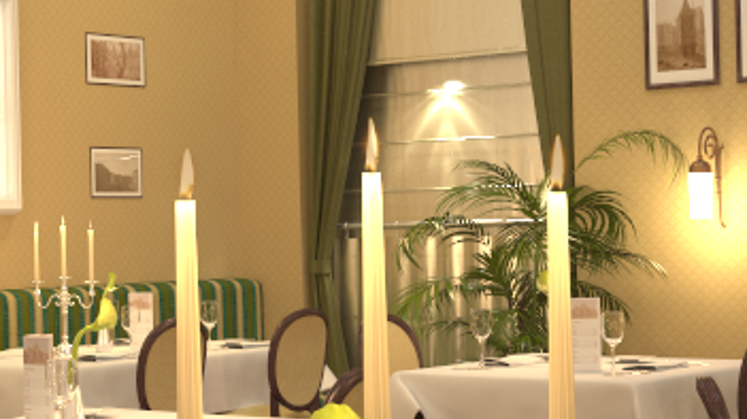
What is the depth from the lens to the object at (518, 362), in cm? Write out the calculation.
Opposite edges: (482, 361), (546, 360)
True size parallel to the image plane ≈ 25.4 cm
Apparent size = √((546 - 482)² + (361 - 360)²) = 64 px
Focal length ≈ 1890 px
Distance = focal length · true size / apparent size = 1890 · 25.4 / 64 = 750.1 cm
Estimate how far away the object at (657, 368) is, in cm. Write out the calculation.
Opposite edges: (619, 367), (687, 366)
True size parallel to the image plane ≈ 25.9 cm
Apparent size = √((687 - 619)² + (367 - 366)²) = 68 px
Distance = focal length · true size / apparent size = 1890 · 25.9 / 68 = 719.9 cm
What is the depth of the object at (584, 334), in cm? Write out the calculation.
Opposite edges: (585, 297), (589, 372)
True size parallel to the image plane ≈ 28.5 cm
Apparent size = √((589 - 585)² + (372 - 297)²) = 75 px
Distance = focal length · true size / apparent size = 1890 · 28.5 / 75 = 718.2 cm
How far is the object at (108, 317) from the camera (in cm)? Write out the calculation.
Opposite edges: (111, 274), (104, 352)
True size parallel to the image plane ≈ 37.1 cm
Apparent size = √((111 - 104)² + (352 - 274)²) = 78 px
Distance = focal length · true size / apparent size = 1890 · 37.1 / 78 = 899.0 cm
